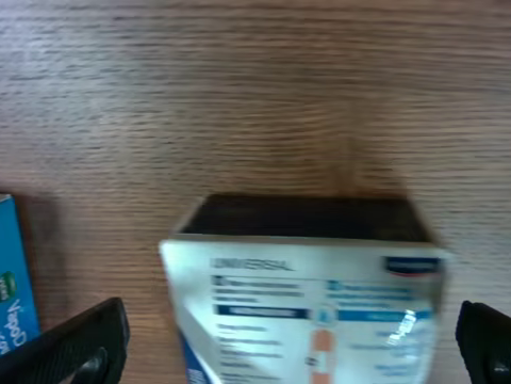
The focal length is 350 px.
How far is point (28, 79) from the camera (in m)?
0.117
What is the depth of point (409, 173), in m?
0.123
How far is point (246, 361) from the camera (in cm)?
10.7
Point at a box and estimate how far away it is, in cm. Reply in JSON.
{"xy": [306, 275], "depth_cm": 9.6}
